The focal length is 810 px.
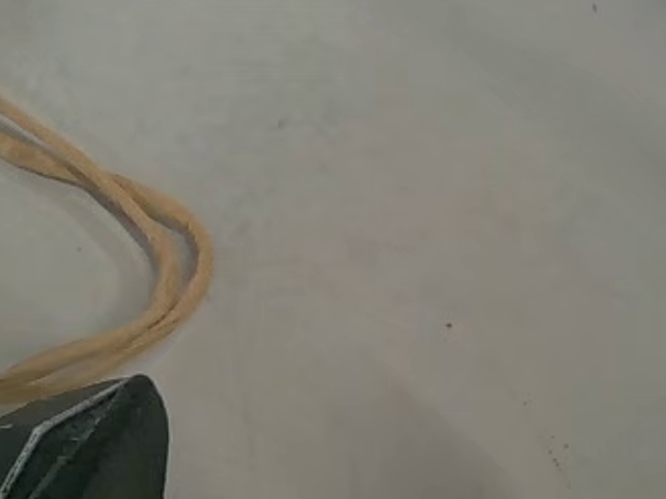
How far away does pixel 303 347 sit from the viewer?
0.140 m

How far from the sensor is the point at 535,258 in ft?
0.551

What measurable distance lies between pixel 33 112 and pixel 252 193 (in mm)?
45

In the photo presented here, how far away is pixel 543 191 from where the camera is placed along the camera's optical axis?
0.182 meters

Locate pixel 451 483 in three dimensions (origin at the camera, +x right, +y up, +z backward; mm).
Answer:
(20, -39, -129)

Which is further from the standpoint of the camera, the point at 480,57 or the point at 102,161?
the point at 480,57

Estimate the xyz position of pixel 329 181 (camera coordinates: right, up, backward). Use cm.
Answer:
(0.0, 1.4, -16.8)

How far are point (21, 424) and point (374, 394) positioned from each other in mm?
74

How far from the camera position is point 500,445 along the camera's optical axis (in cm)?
13.5

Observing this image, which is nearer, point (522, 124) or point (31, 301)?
point (31, 301)

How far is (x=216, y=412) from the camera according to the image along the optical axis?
0.417ft

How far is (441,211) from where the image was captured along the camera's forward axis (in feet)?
0.559

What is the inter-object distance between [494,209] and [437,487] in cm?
7.0

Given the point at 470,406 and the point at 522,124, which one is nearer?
the point at 470,406

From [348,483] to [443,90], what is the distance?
0.107 meters

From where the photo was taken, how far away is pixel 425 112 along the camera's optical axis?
0.623 feet

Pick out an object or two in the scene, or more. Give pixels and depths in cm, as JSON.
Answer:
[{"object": "handles", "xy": [1, 262], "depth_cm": 13.5}]

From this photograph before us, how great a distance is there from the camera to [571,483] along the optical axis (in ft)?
0.437
